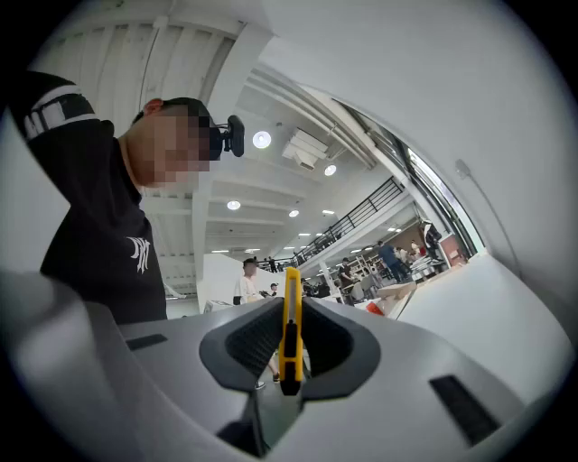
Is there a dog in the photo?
No, there is no dog in view.

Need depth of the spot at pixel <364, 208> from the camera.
~4.73 m

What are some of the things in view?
Yellow utility knife, black gripper jaws, people, ceiling lights, a railing.

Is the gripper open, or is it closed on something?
The gripper appears to be closed on an object.

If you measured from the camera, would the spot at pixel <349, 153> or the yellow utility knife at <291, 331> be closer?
the yellow utility knife at <291, 331>

